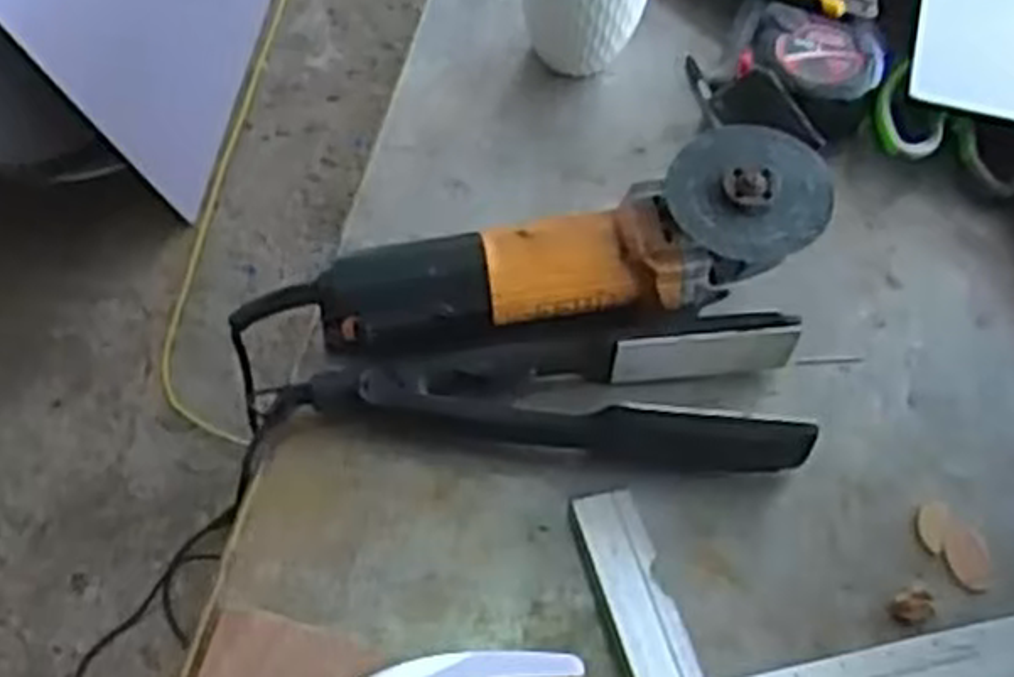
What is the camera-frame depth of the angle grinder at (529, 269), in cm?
67.4
